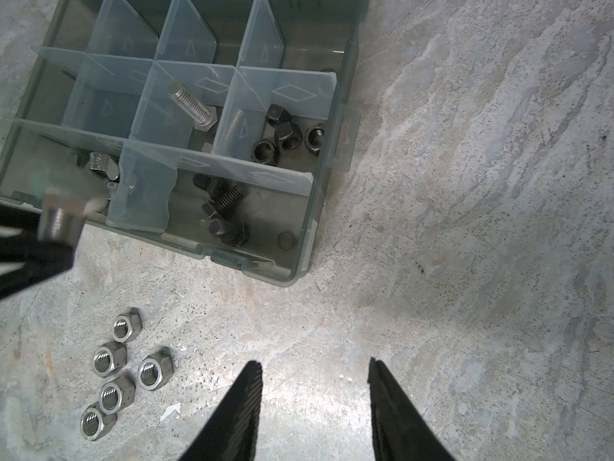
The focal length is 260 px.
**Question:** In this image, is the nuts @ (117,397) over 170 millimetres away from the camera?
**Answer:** yes

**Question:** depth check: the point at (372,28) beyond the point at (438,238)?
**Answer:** yes

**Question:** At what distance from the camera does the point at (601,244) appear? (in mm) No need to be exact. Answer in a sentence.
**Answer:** The estimated depth of the point at (601,244) from the camera is 167 millimetres.

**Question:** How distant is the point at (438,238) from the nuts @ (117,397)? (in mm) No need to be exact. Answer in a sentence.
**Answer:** A string stretched from the nuts @ (117,397) to the point at (438,238) would measure 293 millimetres.

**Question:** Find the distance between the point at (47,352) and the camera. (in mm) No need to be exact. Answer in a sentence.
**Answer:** The distance from the camera to the point at (47,352) comes out to 259 millimetres.

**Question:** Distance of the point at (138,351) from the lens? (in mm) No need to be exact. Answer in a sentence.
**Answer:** From the viewpoint of this photo, the point at (138,351) is 235 millimetres away.

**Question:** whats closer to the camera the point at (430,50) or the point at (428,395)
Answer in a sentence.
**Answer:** Of the point at (430,50) and the point at (428,395), the one in front from the camera's view is the point at (428,395).

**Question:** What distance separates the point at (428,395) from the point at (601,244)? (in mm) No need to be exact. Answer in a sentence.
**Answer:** From the point at (428,395) to the point at (601,244) it is 147 millimetres.

